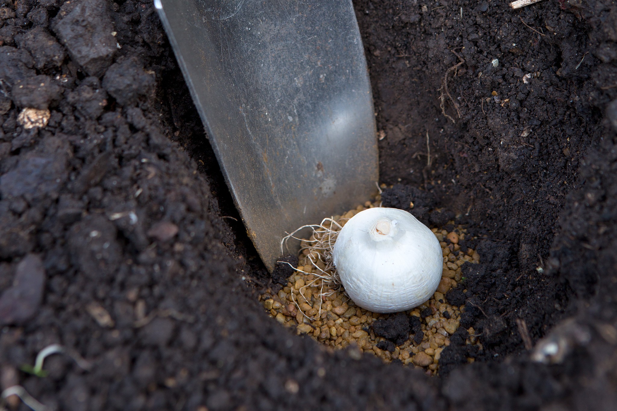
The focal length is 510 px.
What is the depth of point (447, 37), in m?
0.252
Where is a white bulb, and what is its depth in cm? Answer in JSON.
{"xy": [388, 260], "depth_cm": 21.2}
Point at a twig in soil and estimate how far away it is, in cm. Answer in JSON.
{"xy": [447, 91], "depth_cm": 25.6}
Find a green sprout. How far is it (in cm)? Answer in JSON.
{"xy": [48, 353], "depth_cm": 16.0}
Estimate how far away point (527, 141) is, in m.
0.232
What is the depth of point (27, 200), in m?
0.181
